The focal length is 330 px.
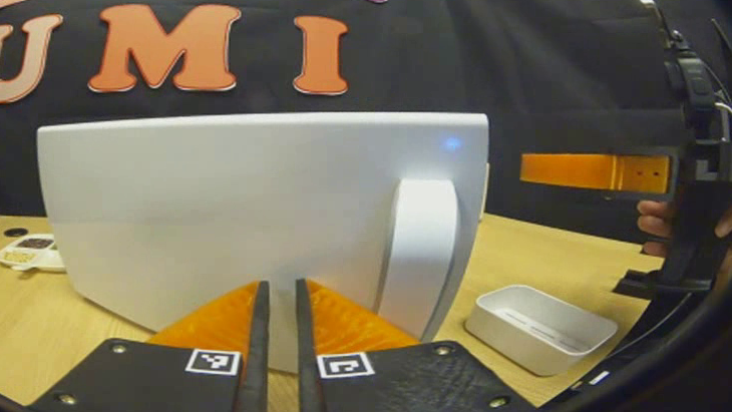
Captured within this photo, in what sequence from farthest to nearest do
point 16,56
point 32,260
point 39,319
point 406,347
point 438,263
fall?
1. point 16,56
2. point 32,260
3. point 39,319
4. point 438,263
5. point 406,347

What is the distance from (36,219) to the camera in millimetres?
439

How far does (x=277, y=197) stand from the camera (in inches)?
5.90

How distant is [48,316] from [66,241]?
107mm

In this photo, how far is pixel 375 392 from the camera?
7.0 centimetres

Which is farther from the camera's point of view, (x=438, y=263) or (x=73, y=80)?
(x=73, y=80)

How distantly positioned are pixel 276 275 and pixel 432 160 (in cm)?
10.2

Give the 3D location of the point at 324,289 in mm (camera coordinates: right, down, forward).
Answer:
(-18, 45, 148)

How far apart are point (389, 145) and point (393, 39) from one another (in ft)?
3.376

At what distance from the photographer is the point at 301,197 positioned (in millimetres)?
148

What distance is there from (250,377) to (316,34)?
96.3 centimetres

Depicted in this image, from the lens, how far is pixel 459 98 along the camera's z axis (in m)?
1.169

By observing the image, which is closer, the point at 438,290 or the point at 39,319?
the point at 438,290

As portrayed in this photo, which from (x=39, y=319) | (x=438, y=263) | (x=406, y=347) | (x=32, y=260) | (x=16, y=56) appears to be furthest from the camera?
(x=16, y=56)

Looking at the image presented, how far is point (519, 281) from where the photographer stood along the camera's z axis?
1.352ft

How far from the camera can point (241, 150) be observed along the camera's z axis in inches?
5.62

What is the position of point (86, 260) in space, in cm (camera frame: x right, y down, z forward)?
(-24.4, 7.0, 20.6)

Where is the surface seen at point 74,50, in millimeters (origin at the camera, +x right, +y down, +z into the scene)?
(-684, -416, 441)

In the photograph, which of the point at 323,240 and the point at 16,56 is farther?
the point at 16,56

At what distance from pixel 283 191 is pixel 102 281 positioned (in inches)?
8.69

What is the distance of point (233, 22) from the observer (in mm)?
665

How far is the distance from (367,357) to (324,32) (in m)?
0.972

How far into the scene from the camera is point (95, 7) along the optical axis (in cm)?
44.2
